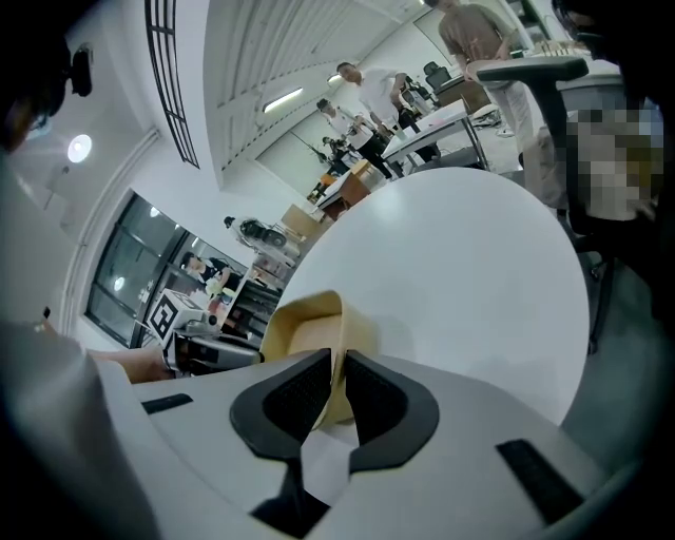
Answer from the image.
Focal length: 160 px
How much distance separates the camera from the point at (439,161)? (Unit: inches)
The camera is 41.7 in from the point at (439,161).
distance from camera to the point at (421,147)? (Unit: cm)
Maybe 85.6 cm.
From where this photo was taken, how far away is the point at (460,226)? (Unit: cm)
About 14.0 cm from the camera.
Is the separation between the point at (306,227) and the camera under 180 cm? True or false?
false
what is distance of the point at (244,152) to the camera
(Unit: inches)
Depth: 119.7 in.
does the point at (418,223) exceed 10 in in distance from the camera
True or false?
false
